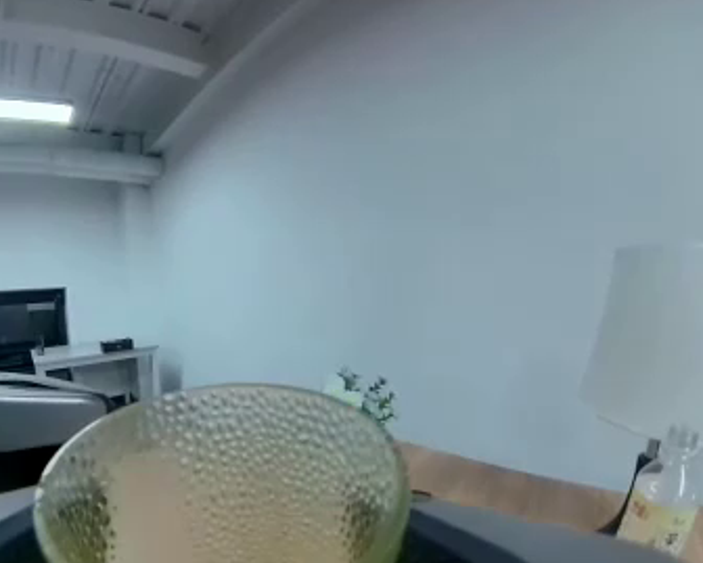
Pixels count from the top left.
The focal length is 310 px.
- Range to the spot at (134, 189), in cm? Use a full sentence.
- Looking through the camera, the spot at (134, 189) is about 223.0 cm away.
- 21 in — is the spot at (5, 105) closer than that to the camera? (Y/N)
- N
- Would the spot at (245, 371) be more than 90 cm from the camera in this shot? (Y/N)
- Y
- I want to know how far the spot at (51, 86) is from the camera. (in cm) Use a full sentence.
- The spot at (51, 86) has a depth from the camera of 136.1 cm.
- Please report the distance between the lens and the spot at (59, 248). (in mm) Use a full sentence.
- Seen from the camera, the spot at (59, 248) lies at a depth of 1886 mm.
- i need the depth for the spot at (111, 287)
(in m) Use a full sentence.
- The range from the camera to the spot at (111, 287) is 2.218 m.
